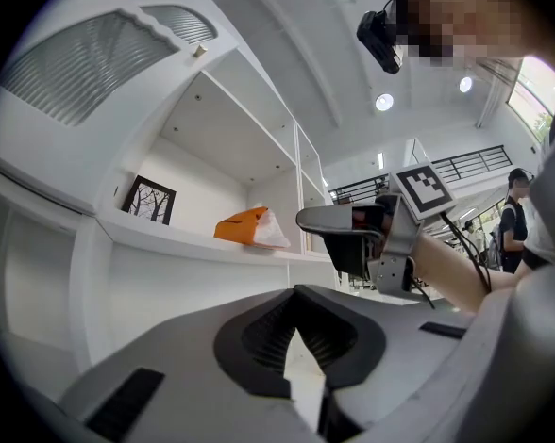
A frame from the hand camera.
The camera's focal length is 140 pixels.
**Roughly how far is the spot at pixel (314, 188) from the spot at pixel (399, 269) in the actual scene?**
That's roughly 0.514 m.

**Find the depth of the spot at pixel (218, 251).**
0.209 m or so.

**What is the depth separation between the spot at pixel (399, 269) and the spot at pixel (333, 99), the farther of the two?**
2.829 m farther.

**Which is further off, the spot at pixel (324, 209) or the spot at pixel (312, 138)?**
Looks like the spot at pixel (312, 138).

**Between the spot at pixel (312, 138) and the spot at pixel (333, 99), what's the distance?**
That's roughly 1.310 m.

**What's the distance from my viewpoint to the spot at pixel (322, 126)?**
Its depth is about 3.668 m.

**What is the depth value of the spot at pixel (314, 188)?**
Looks like 0.587 m.

